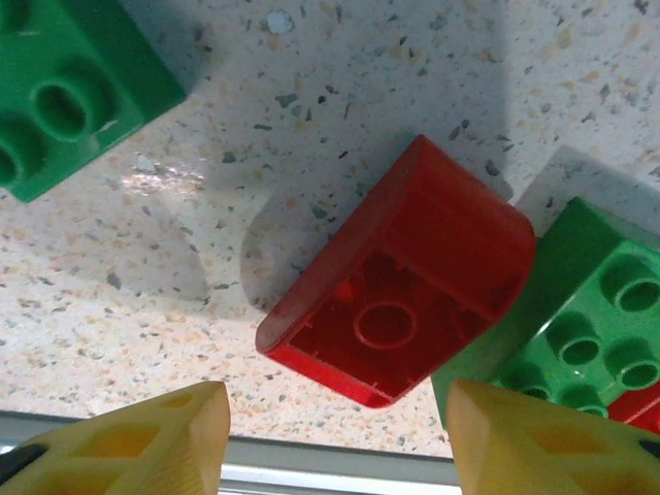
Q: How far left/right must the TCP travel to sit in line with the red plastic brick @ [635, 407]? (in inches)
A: 2.9 to the right
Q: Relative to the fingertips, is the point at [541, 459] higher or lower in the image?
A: lower
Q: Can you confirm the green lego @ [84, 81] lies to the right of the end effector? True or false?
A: false
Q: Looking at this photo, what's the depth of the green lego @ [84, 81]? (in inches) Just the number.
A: 2.4
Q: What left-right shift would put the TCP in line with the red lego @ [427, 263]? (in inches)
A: 0.6 to the right
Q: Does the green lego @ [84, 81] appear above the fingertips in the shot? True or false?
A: true
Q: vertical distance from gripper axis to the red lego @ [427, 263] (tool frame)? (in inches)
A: 1.5 up
